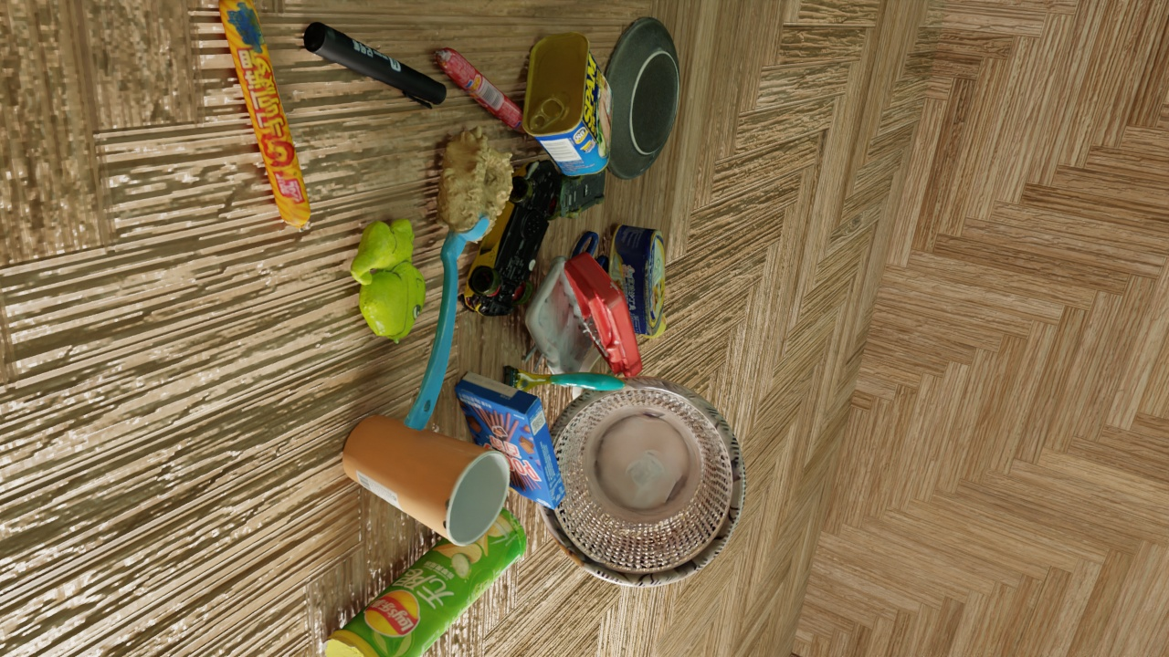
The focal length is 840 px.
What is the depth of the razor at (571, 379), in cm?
88.3
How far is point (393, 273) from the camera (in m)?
0.636
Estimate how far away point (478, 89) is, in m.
0.692
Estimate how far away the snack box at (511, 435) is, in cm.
83.3
